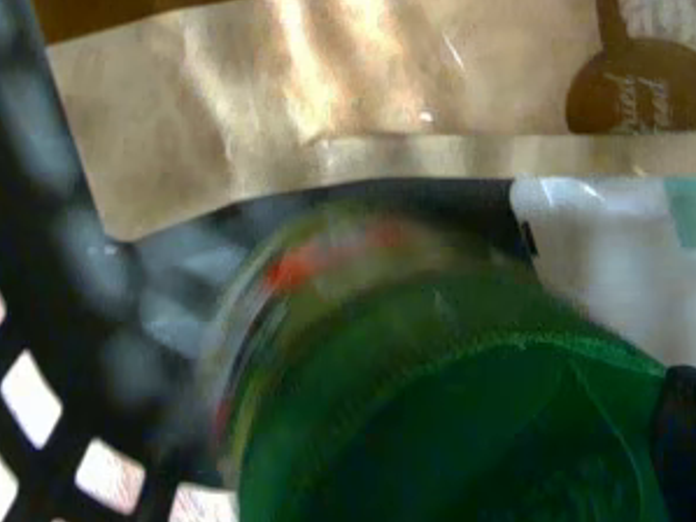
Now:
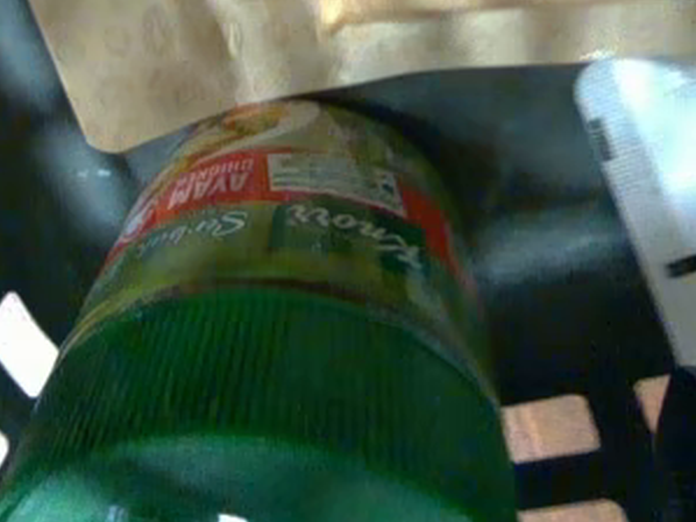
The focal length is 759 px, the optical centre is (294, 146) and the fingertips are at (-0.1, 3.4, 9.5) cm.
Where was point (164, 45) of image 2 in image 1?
[172, 151]
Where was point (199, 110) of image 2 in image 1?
[199, 205]
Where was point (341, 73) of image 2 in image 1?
[318, 176]
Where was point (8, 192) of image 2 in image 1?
[27, 265]
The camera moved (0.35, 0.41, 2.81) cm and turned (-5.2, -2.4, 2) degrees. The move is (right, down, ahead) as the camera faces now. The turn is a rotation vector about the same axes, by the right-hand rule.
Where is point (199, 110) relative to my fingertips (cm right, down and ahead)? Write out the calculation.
Same point in image 1: (199, 205)
Lens distortion: small
Corrected for the turn = (199, 205) rotated by (5.2, 2.4, -2) degrees = (232, 139)
Disparity in x = 232 - 199 = 33 px
Pixels from centre = 232 - 294 = -62 px
Depth = (focal length * move right - pixels from centre * move ahead) / disparity = (759 * 0.35 - (-62) * 2.81) / 33 = (265.65 - (-174.22)) / 33 = 439.87 / 33 = 13.3 cm
Right of the camera = (x - centre x) * depth / focal length = (199 - 294) * 13.3 / 759 = -1.7 cm
Down from the camera = (y - centre y) * depth / focal length = (110 - 146) * 13.3 / 759 = -0.6 cm
Offset = (right, down, depth) - fingertips = (-1.7, -0.6, 13.3) - (-0.1, 3.4, 9.5) = (-1.6, -4.0, 3.8) cm
Between the fingers? no
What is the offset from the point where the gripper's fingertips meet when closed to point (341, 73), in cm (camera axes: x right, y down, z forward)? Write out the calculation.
Same point in image 1: (318, 176)
Lens distortion: small
Corrected for the turn = (318, 176) rotated by (5.2, 2.4, -2) degrees = (350, 106)
Disparity in y = 106 - 73 = 33 px
Pixels from centre = 106 - 146 = -40 px
Depth = (focal length * move down - pixels from centre * move ahead) / disparity = (759 * 0.41 - (-40) * 2.81) / 33 = (311.19 - (-112.4)) / 33 = 423.59 / 33 = 12.8 cm
Right of the camera = (x - centre x) * depth / focal length = (341 - 294) * 12.8 / 759 = 0.8 cm
Down from the camera = (y - centre y) * depth / focal length = (73 - 146) * 12.8 / 759 = -1.2 cm
Offset = (right, down, depth) - fingertips = (0.8, -1.2, 12.8) - (-0.1, 3.4, 9.5) = (0.9, -4.6, 3.3) cm
Between the fingers? no
